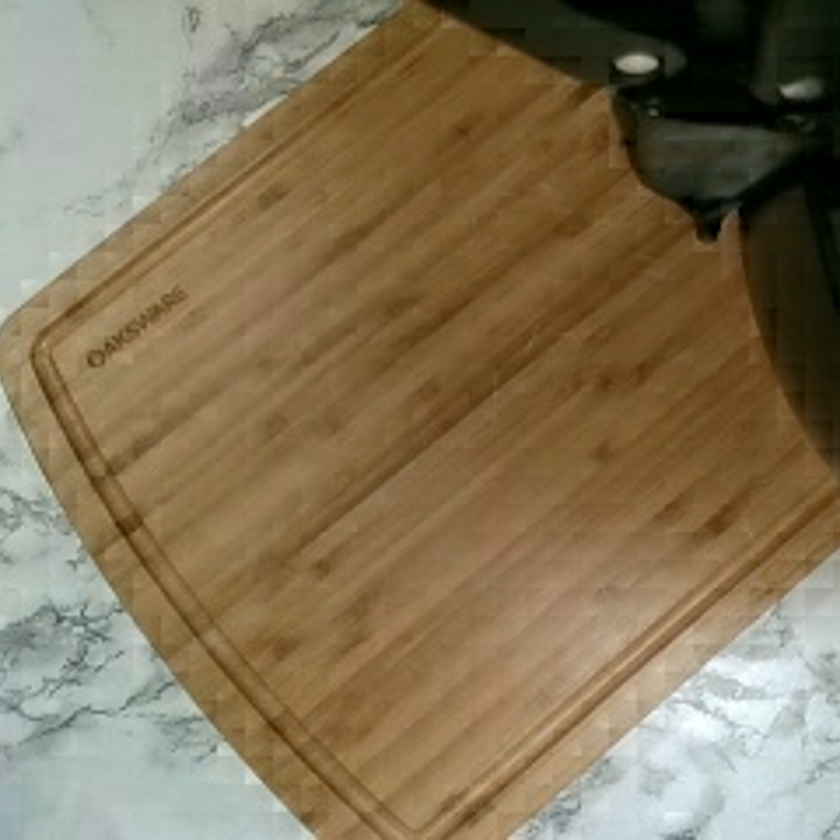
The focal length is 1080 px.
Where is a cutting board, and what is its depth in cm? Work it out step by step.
Location: (407, 474)
Opposite edges: (218, 151), (654, 707)
Apparent size = √((654 − 218)² + (707 − 151)²) = 707 px
True size ≈ 30.1 cm
Depth = focal length × true size / apparent size = 1080 × 30.1 / 707 = 46.0 cm
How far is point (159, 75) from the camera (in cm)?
49.5
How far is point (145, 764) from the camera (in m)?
0.44
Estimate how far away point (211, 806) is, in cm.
43.2
